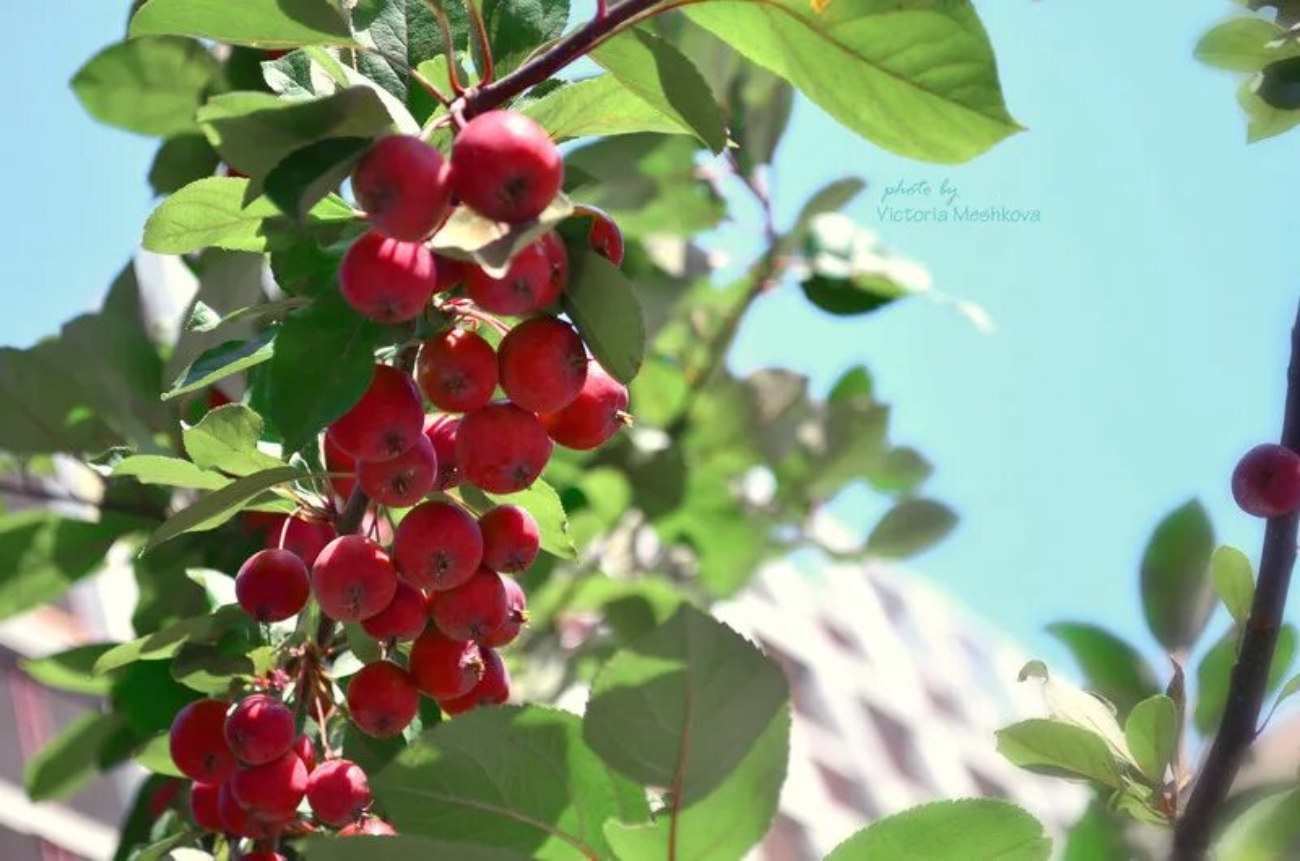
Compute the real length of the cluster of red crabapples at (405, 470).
I'd put the cluster of red crabapples at (405, 470) at 15.5 cm.

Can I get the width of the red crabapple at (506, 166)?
I'd put it at 2.1 cm.

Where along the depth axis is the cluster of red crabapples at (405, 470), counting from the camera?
45.1 cm, roughly.

